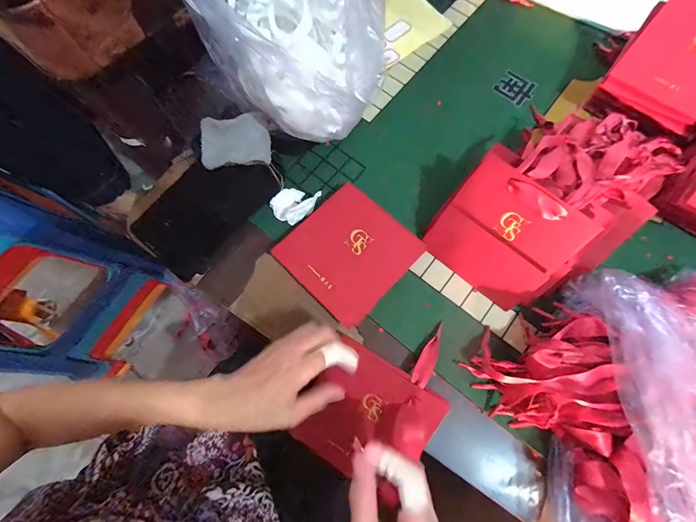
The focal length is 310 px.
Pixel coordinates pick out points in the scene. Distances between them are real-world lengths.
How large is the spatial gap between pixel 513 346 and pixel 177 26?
1.799 ft

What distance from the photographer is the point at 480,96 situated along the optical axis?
482 millimetres

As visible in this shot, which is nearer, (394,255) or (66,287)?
(394,255)

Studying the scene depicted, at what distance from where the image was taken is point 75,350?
665 millimetres

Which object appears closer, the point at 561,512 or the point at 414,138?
the point at 561,512

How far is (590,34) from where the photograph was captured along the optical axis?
50.9cm

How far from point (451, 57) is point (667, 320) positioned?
460 millimetres

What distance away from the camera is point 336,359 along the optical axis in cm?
30.5

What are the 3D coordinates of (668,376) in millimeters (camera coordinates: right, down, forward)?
(286, 103, 275)

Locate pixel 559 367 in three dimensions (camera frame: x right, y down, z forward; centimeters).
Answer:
(21.8, 11.0, 31.8)

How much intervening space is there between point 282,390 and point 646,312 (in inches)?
13.97

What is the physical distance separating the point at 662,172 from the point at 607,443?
324mm

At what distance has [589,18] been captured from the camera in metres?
0.52

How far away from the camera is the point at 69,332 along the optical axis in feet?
2.13

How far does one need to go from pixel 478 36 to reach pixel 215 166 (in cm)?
47.8

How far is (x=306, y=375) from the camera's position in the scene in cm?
28.7

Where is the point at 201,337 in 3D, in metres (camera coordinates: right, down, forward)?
(-0.351, 0.184, 0.740)

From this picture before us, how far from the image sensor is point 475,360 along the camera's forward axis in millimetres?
370

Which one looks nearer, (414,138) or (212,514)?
(212,514)

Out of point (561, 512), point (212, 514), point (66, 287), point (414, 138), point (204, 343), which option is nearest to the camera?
point (561, 512)

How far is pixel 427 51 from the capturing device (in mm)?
510

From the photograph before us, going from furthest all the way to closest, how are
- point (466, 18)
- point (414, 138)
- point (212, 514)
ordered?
point (466, 18) → point (414, 138) → point (212, 514)

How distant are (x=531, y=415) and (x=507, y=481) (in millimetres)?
79
